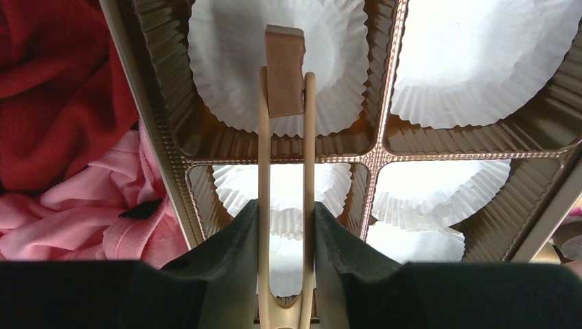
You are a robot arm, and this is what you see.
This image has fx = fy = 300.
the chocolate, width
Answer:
1.4 cm
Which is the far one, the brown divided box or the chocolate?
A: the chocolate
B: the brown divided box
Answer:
B
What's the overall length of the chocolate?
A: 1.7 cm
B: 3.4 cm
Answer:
B
